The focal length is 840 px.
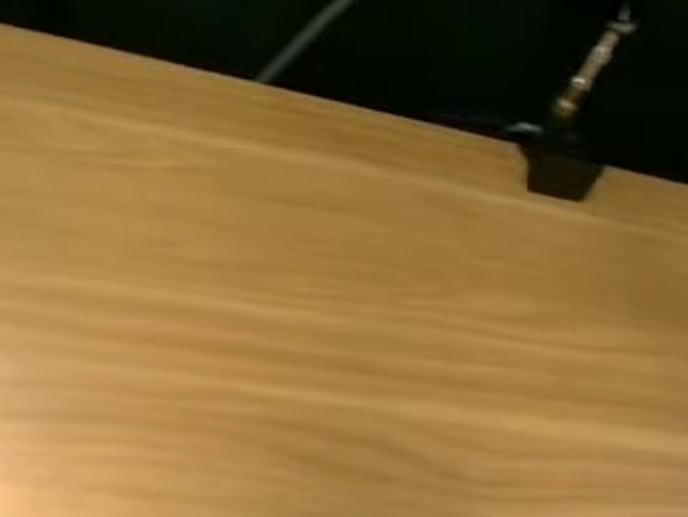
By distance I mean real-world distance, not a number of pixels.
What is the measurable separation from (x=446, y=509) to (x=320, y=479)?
0.067 m

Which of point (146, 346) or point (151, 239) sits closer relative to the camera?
point (146, 346)

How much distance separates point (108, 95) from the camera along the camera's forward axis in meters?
0.533

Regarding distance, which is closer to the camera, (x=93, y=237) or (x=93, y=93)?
(x=93, y=237)

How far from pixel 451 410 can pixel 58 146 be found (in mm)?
274

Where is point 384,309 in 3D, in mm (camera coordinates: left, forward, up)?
(-23, 492, -30)

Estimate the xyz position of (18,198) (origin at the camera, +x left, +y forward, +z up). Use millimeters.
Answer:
(182, 459, 34)

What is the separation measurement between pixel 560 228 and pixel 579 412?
0.491 feet

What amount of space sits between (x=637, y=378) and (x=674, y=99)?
1.091 feet

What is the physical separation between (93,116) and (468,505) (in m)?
0.319

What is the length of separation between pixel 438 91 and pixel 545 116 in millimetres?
159

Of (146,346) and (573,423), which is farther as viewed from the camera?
(573,423)

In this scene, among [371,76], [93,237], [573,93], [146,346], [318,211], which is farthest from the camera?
[371,76]

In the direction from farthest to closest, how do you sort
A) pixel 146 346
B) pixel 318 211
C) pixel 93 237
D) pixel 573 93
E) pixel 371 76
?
pixel 371 76 → pixel 573 93 → pixel 318 211 → pixel 93 237 → pixel 146 346

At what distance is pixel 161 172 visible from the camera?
50.6cm

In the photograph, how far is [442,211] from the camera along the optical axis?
0.562 meters

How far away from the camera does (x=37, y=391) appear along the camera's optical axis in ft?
1.280

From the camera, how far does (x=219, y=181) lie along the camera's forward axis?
51.5cm

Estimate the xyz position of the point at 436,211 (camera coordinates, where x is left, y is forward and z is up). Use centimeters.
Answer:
(-6.0, 56.0, 3.1)

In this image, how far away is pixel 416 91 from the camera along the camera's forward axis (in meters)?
0.754

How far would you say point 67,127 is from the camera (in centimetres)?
50.4

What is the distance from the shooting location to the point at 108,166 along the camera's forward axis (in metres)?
0.494

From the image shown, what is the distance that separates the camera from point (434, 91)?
0.754 meters
